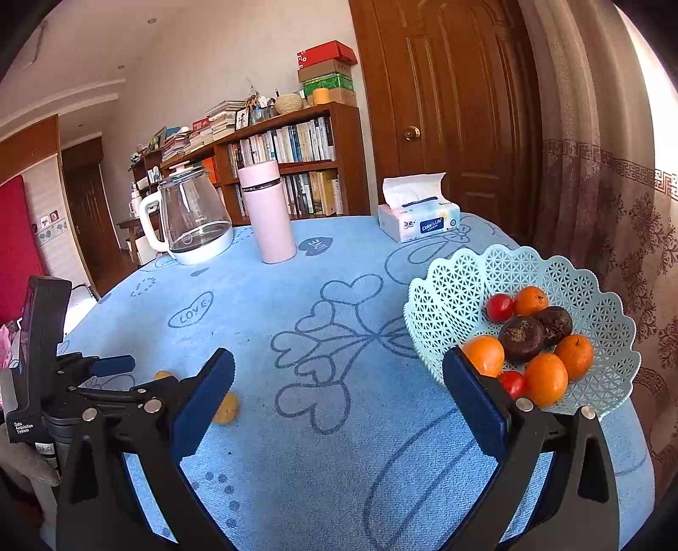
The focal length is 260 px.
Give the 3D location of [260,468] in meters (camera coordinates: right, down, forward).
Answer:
(-0.052, 0.131, 0.139)

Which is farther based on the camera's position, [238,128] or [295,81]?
[238,128]

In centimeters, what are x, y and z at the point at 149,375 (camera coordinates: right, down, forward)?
(-20.9, 10.9, 22.1)

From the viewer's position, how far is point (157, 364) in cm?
23.6

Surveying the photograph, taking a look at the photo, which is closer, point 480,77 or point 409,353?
point 409,353

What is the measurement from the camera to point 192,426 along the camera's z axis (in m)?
0.067

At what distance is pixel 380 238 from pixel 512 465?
424 millimetres

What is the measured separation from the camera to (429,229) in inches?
16.56

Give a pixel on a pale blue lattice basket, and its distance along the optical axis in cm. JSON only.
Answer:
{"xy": [449, 297], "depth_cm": 24.0}

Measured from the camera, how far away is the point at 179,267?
46.4 cm

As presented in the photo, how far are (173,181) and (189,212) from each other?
2.96 inches

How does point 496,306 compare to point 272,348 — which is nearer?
point 496,306

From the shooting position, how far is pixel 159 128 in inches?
70.46

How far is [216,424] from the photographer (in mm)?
172

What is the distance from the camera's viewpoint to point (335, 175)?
1132mm

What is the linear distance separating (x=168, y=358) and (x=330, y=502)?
9.25 inches

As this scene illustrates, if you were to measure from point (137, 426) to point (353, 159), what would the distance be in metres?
1.216

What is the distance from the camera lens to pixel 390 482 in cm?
12.3
